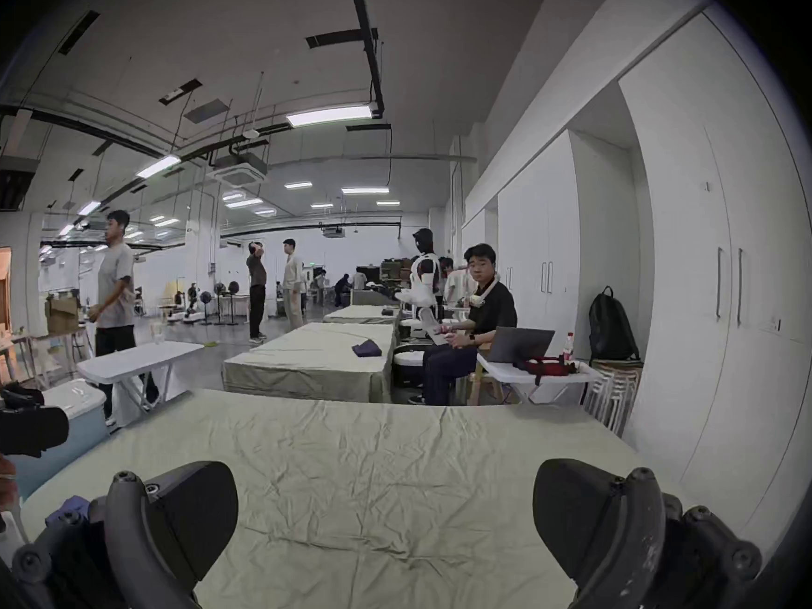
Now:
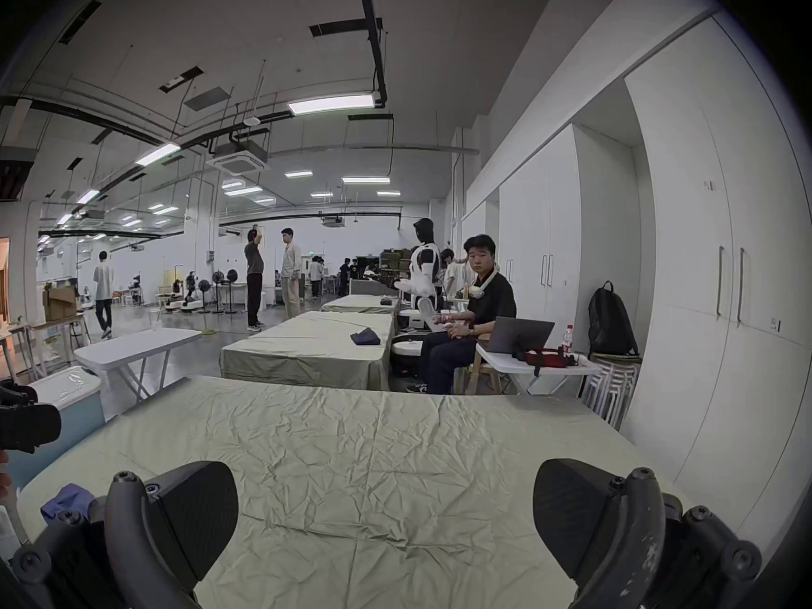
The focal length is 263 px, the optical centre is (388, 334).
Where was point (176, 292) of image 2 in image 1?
[178, 304]
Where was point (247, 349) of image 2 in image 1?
[249, 361]
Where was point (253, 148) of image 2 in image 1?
[252, 160]
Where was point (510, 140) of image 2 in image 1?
[507, 147]
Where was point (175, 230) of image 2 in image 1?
[176, 242]
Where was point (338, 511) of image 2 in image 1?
[341, 524]
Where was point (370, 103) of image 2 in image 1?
[368, 114]
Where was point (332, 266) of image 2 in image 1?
[333, 277]
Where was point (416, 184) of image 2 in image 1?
[416, 193]
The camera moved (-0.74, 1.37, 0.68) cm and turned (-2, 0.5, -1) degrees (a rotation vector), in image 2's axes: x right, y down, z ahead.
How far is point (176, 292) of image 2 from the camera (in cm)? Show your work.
Same point in image 1: (178, 304)
Lens distortion: too large to triangulate
Estimated depth ≈ 599.9 cm
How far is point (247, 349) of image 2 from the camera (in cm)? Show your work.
Same point in image 1: (249, 361)
Lens distortion: too large to triangulate
Estimated depth ≈ 163.8 cm
